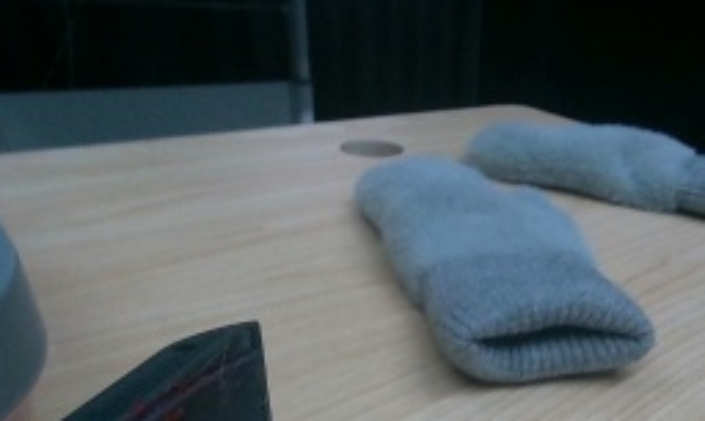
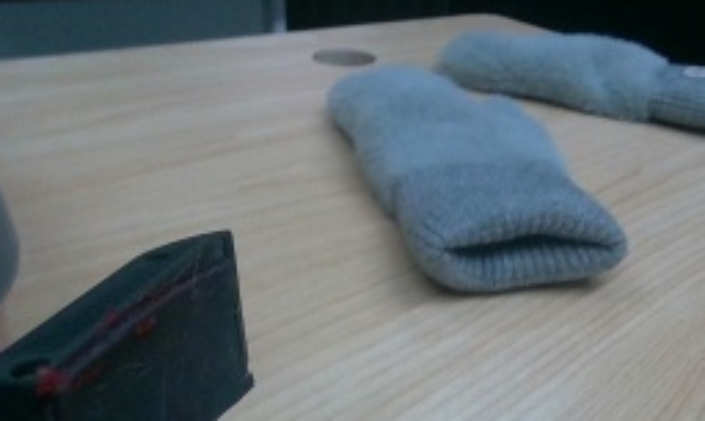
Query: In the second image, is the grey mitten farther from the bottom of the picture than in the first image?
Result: yes
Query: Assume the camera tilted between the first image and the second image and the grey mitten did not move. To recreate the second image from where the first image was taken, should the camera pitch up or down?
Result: down
